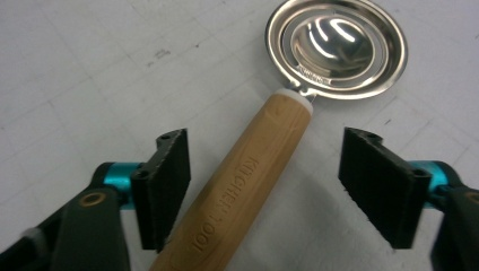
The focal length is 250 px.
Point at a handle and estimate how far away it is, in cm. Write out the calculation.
Pixel: (249, 186)
Opposite edges: (212, 175), (261, 205)
Apparent size = √((261 − 212)² + (205 − 175)²) = 57 px
True size ≈ 2.2 cm
Distance from the camera = focal length × true size ÷ apparent size = 250 × 2.2 ÷ 57 = 9.6 cm
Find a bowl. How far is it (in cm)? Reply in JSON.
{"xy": [336, 47], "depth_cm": 13.3}
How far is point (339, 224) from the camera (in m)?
0.101
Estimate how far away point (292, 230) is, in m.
0.101
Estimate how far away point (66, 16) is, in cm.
15.8
